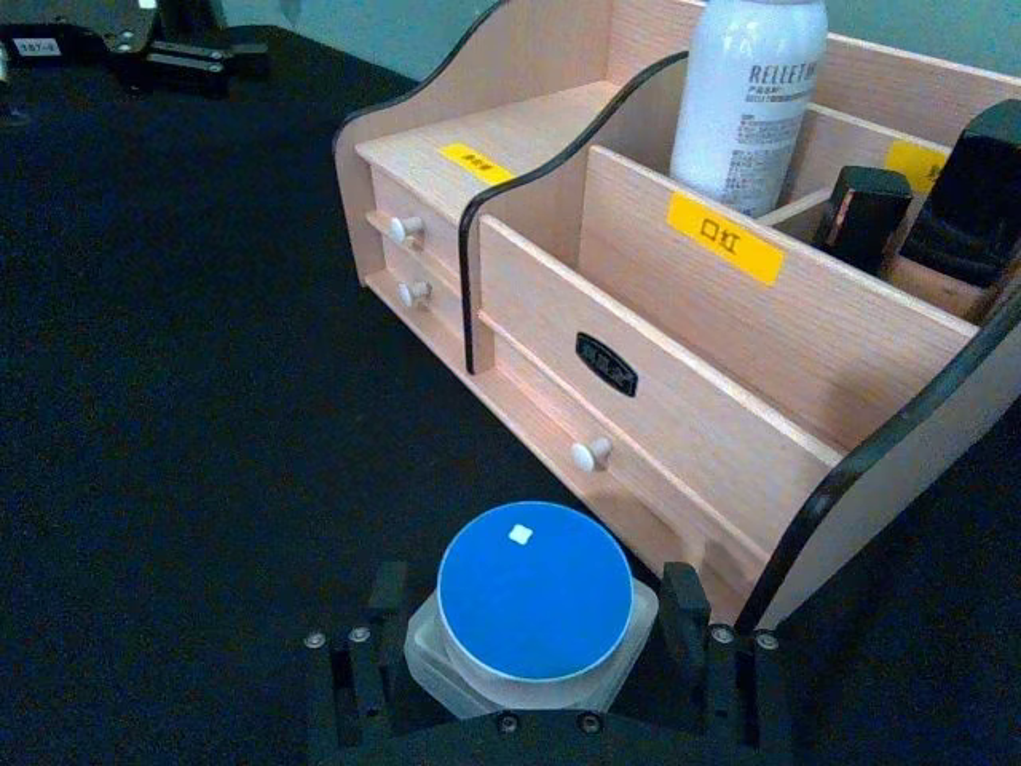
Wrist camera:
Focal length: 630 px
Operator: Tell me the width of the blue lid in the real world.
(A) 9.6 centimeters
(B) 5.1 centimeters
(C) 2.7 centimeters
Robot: B
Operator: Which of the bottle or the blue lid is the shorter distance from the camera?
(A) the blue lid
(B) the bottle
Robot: A
